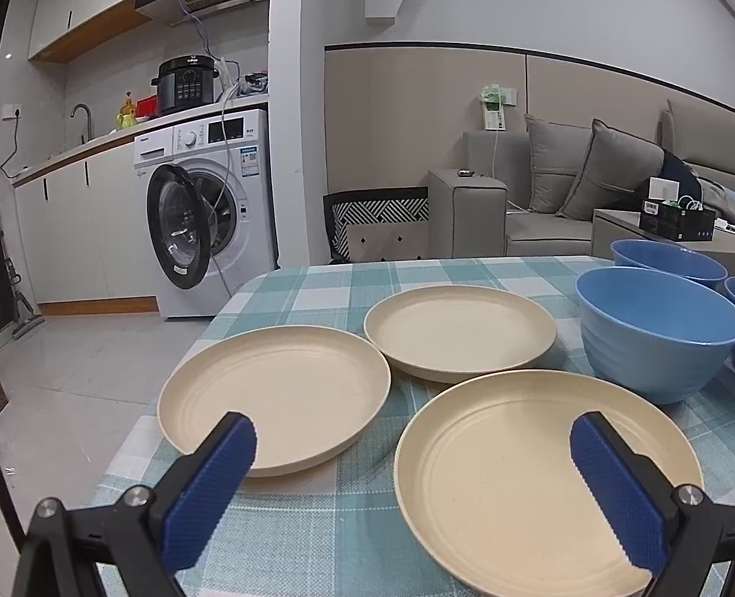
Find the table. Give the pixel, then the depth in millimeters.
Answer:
[325, 542], 182 millimeters

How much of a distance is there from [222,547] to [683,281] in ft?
1.49

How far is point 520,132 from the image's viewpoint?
1.59 metres

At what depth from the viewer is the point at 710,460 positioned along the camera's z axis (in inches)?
6.80

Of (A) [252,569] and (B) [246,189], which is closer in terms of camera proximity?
(A) [252,569]

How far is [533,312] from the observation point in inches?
15.40

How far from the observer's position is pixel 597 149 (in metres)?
1.19

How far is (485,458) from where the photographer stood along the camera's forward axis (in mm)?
225

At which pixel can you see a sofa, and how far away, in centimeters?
[601,186], 126.0 centimeters

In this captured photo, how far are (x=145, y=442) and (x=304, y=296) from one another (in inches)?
12.55

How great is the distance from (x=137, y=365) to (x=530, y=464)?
145.9cm

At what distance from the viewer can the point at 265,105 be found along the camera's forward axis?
50.96 inches

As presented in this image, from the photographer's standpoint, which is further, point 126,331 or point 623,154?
point 126,331

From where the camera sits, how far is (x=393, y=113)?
68.07 inches

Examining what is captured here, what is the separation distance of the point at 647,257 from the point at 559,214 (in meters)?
1.18

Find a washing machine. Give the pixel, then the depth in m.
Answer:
[208,211], 1.277 m

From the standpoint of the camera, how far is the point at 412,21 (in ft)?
5.12

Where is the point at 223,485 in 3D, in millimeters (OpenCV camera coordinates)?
(-40, 49, 86)

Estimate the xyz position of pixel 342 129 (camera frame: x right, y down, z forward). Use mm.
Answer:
(-142, -856, 1781)

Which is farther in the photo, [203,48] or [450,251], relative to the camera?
[203,48]
